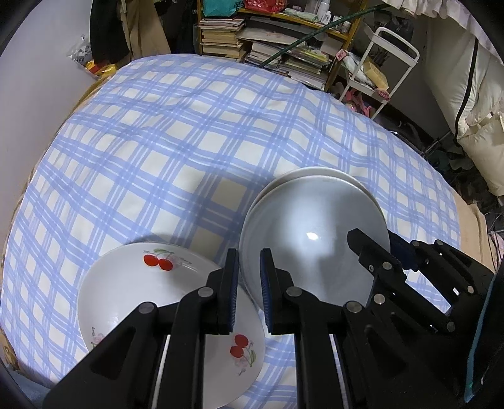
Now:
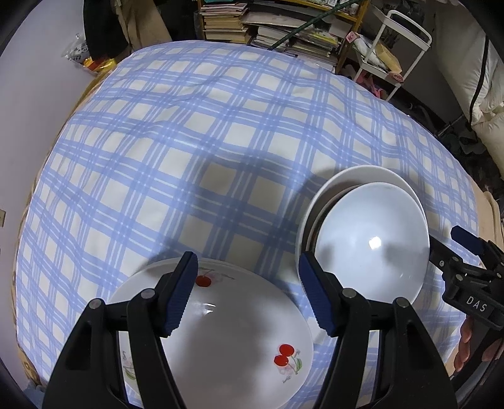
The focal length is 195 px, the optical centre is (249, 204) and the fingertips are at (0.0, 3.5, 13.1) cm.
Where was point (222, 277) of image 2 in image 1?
[181, 260]
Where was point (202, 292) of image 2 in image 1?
[164, 275]
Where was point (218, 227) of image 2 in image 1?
[184, 220]
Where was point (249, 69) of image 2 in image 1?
[229, 83]
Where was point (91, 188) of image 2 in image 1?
[82, 181]
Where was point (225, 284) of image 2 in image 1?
[183, 268]
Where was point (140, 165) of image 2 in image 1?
[125, 163]
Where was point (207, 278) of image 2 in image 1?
[169, 261]
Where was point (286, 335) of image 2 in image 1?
[241, 325]
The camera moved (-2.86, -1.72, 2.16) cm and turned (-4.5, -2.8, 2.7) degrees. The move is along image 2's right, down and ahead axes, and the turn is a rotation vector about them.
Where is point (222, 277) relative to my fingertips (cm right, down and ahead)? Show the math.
In image 1: (181, 260)
Lens distortion: small
Without the rotation = (181, 260) rotated by (4.5, 2.8, -2.7) degrees = (195, 246)
Parallax in y = 246 - 277 = -31 px
Pixels from centre = 246 - 204 = 42 px
Depth = (focal length · move down - pixels from centre · move ahead) / parallax = (195 · (-1.72) - 42 · 2.16) / (-31) = (-335.4 - 90.72) / (-31) = -426.12 / (-31) = 13.7 cm
Right of the camera ≈ -2.0 cm
Down from the camera ≈ 5.4 cm
Offset = (right, down, depth) - fingertips = (-2.0, 5.4, 13.7) - (0.0, 3.5, 13.1) = (-2.0, 1.9, 0.6) cm
If I closed now, would that point be between the fingertips? no
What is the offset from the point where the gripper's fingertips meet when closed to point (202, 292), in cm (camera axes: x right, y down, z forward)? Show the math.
In image 1: (164, 275)
Lens distortion: noticeable, but triangulation still works here
Without the rotation = (164, 275) rotated by (4.5, 2.8, -2.7) degrees = (180, 260)
Parallax in y = 260 - 292 = -32 px
Pixels from centre = 260 - 204 = 56 px
Depth = (focal length · move down - pixels from centre · move ahead) / parallax = (195 · (-1.72) - 56 · 2.16) / (-32) = (-335.4 - 120.96) / (-32) = -456.36 / (-32) = 14.3 cm
Right of the camera ≈ -3.8 cm
Down from the camera ≈ 7.2 cm
Offset = (right, down, depth) - fingertips = (-3.8, 7.2, 14.3) - (0.0, 3.5, 13.1) = (-3.8, 3.7, 1.2) cm
If I closed now, would that point be between the fingertips? no
